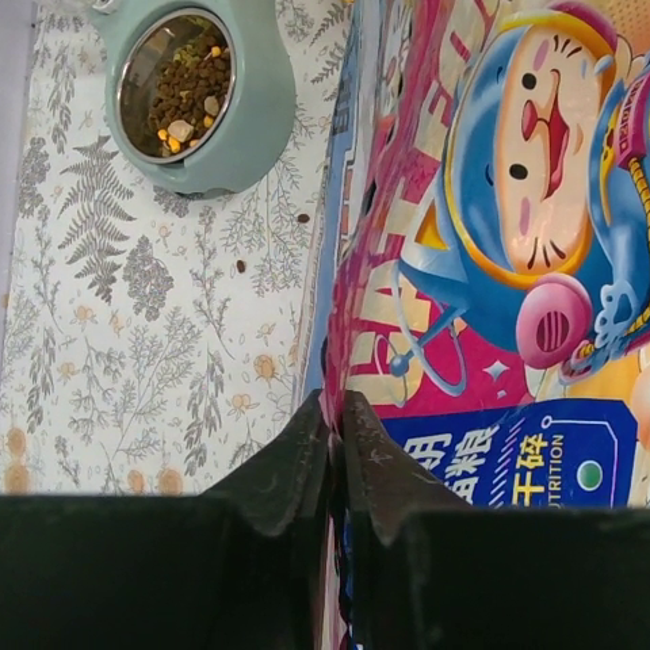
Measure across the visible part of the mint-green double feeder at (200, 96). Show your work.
Actual span ≈ 15.4 cm
Edges: (107, 96), (294, 96)
Apparent span = 294 - 107 = 187 px
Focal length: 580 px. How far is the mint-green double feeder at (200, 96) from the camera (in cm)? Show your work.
Depth = focal length · actual span / apparent span = 580 · 15.4 / 187 = 47.8 cm
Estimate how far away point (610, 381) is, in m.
0.222
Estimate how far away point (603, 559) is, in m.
0.032
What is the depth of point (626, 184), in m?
0.207
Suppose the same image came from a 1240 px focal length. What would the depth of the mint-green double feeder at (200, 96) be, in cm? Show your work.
Depth = focal length · actual span / apparent span = 1240 · 15.4 / 187 = 102.1 cm
